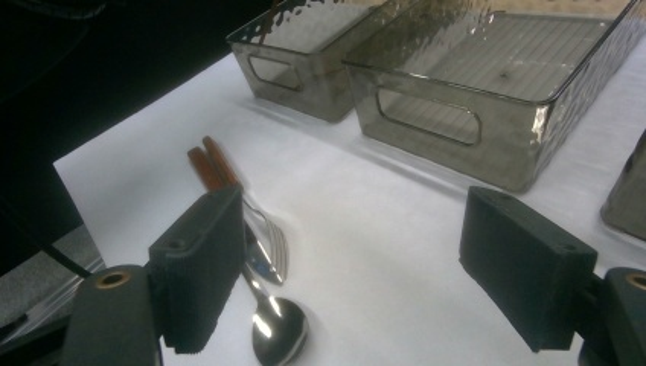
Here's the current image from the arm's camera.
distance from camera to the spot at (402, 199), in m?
0.249 metres.
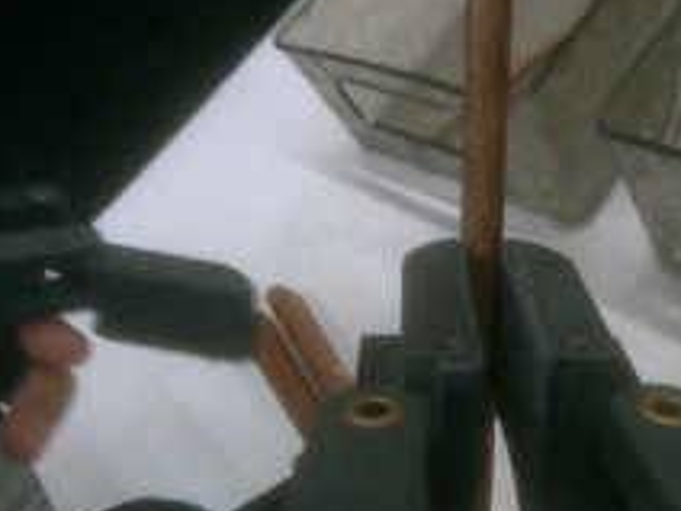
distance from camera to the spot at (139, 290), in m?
0.164 metres.
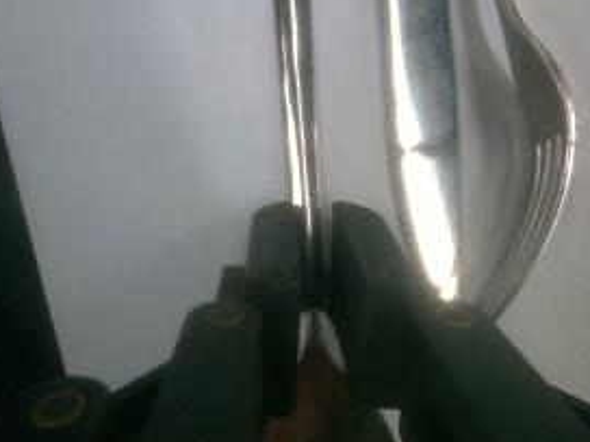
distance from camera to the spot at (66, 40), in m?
0.108 metres.
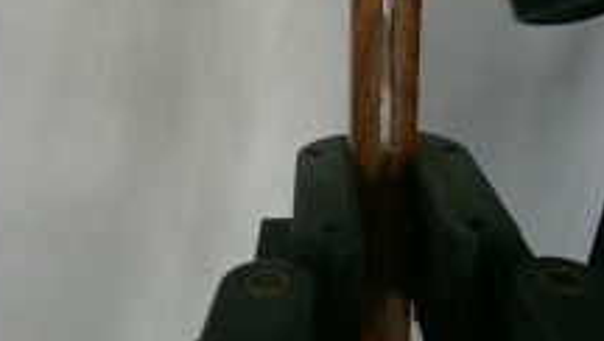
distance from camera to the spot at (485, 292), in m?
0.065 metres.
